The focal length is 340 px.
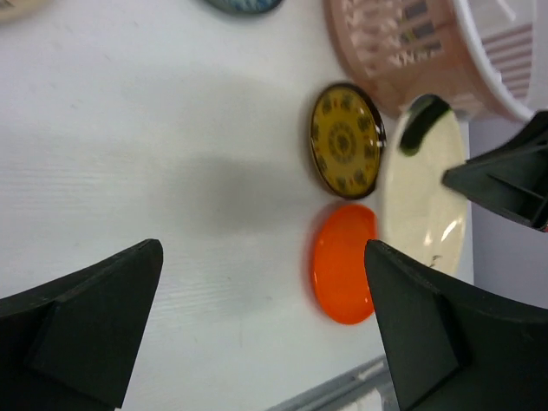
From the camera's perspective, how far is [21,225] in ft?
0.747

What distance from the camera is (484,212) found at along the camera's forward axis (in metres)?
0.709

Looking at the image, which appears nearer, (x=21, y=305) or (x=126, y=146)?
(x=21, y=305)

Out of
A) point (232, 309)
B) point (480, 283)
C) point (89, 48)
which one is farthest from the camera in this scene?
point (480, 283)

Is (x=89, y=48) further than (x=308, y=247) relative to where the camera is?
No

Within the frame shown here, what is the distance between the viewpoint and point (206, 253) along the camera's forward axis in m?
0.313

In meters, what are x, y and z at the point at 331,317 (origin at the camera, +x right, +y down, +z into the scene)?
(0.068, 0.132, 0.397)

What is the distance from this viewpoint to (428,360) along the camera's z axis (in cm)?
8.7

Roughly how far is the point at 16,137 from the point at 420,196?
286mm

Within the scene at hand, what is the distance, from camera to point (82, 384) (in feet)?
0.294

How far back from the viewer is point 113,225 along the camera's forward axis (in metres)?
0.264

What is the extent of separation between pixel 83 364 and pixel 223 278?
9.25 inches

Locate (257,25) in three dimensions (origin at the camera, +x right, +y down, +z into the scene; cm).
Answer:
(-1.7, -19.4, 36.5)

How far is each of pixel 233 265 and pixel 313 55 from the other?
27.3cm

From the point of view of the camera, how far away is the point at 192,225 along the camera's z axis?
0.307m

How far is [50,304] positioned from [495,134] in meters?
0.819

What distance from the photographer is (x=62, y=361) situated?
0.267 feet

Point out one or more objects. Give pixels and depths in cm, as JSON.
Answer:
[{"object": "brown-gold plate", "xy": [345, 140], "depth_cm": 44.1}, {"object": "plastic bin", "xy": [403, 57], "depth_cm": 38.1}, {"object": "orange plate", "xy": [342, 275], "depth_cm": 42.5}]
